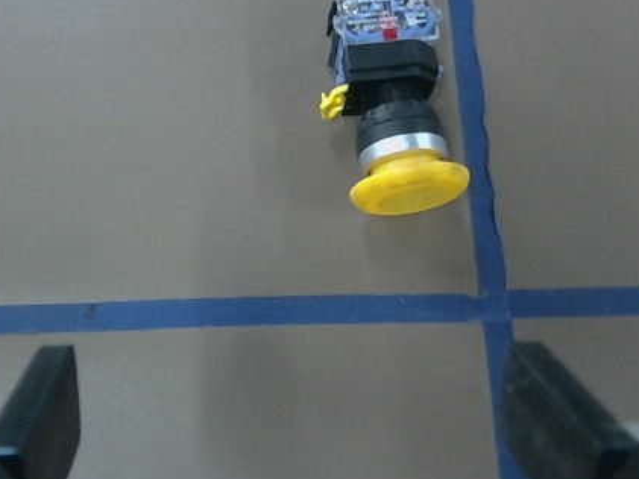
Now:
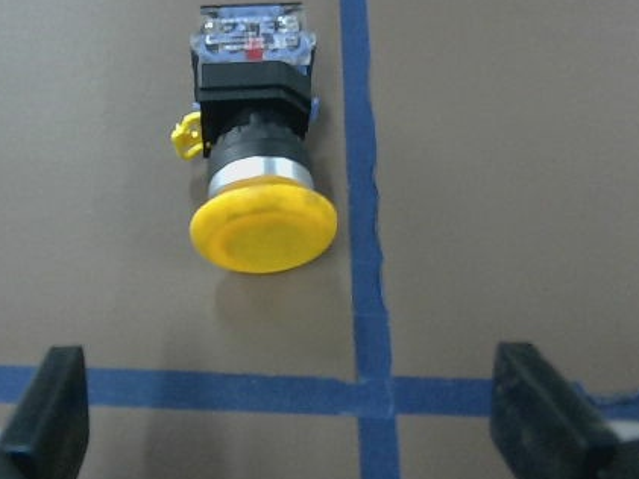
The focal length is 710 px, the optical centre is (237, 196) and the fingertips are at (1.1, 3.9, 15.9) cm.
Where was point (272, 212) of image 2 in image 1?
[424, 182]
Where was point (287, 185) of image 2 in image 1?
[430, 157]
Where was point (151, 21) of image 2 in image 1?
out of view
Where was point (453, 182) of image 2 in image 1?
[550, 124]
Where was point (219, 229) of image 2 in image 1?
[378, 194]
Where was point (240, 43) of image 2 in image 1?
[376, 22]
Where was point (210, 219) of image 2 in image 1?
[372, 188]
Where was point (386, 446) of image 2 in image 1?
[505, 343]
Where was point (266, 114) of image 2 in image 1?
[404, 88]
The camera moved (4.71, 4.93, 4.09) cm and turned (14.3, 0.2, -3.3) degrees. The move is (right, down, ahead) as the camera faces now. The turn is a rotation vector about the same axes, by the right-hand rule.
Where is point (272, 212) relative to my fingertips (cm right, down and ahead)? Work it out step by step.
Same point in image 1: (424, 182)
Lens distortion: small
Corrected for the turn = (424, 182) rotated by (-14.3, -0.2, 3.3) degrees = (422, 373)
Shift in y = 373 − 212 = 161 px
Pixels from centre = 373 − 196 = 177 px
Depth = (focal length × move down − pixels from centre × move ahead) ÷ shift = (710 × 4.93 − 177 × 4.09) ÷ 161 = (3500.3 − 723.93) ÷ 161 = 2776.37 ÷ 161 = 17.2 cm
Right of the camera = (x − centre x) × depth ÷ focal length = (272 − 237) × 17.2 ÷ 710 = 0.8 cm
Down from the camera = (y − centre y) × depth ÷ focal length = (212 − 196) × 17.2 ÷ 710 = 0.4 cm
Offset = (right, down, depth) − fingertips = (0.8, 0.4, 17.2) − (1.1, 3.9, 15.9) = (-0.3, -3.5, 1.3) cm
Between the fingers? no
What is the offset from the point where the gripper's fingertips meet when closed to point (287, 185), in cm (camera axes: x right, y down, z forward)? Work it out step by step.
Same point in image 1: (430, 157)
Lens distortion: small
Corrected for the turn = (430, 157) rotated by (-14.3, -0.2, 3.3) degrees = (428, 347)
Shift in y = 347 − 185 = 162 px
Pixels from centre = 347 − 196 = 151 px
Depth = (focal length × move down − pixels from centre × move ahead) ÷ shift = (710 × 4.93 − 151 × 4.09) ÷ 162 = (3500.3 − 617.59) ÷ 162 = 2882.71 ÷ 162 = 17.8 cm
Right of the camera = (x − centre x) × depth ÷ focal length = (287 − 237) × 17.8 ÷ 710 = 1.3 cm
Down from the camera = (y − centre y) × depth ÷ focal length = (185 − 196) × 17.8 ÷ 710 = -0.3 cm
Offset = (right, down, depth) − fingertips = (1.3, -0.3, 17.8) − (1.1, 3.9, 15.9) = (0.2, -4.2, 1.9) cm
Between the fingers? no
